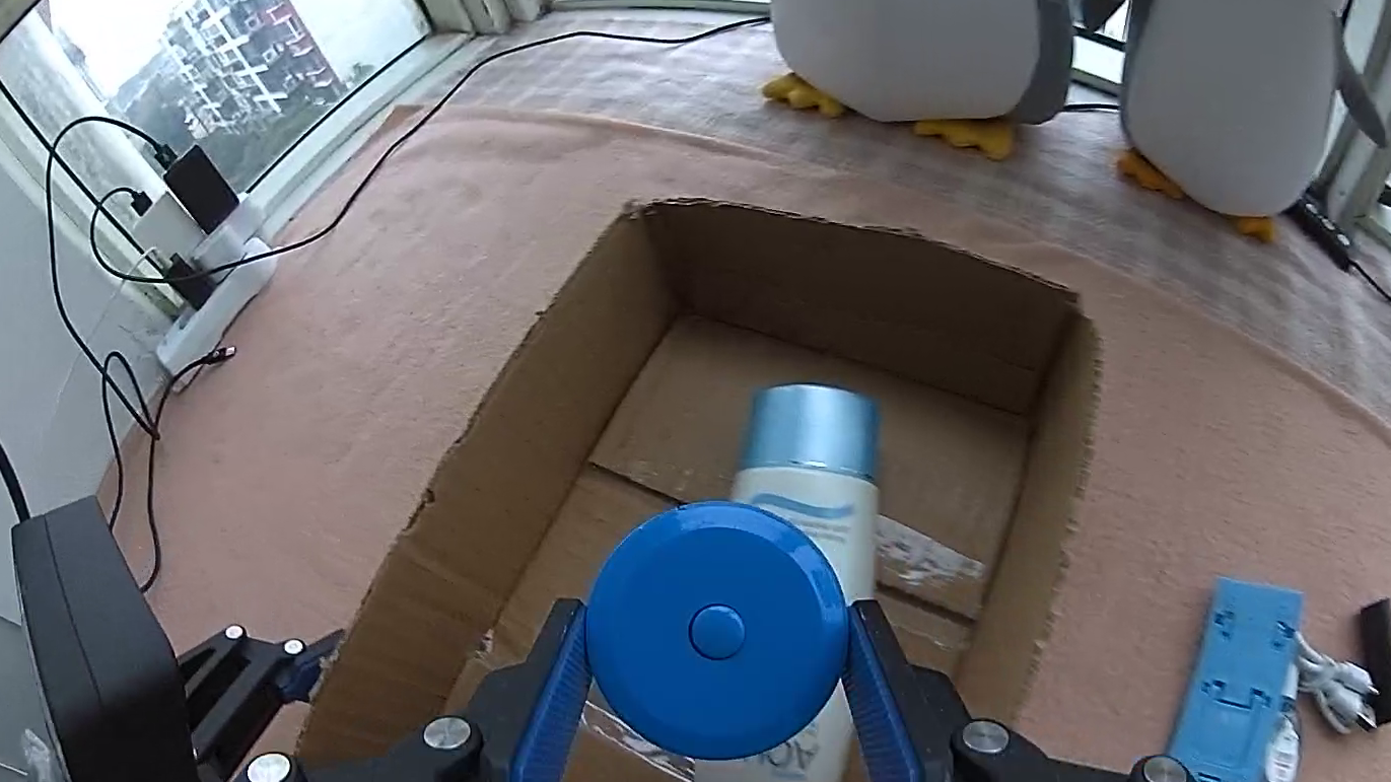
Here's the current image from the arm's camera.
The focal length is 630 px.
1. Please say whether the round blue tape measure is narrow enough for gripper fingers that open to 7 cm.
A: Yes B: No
A
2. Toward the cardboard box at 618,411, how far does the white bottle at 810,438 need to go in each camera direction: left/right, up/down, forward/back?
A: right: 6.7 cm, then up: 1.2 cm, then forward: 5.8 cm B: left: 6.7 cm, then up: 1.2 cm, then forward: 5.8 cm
B
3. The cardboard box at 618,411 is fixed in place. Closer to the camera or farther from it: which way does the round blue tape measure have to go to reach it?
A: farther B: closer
A
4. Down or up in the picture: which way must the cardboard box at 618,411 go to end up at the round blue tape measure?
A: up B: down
B
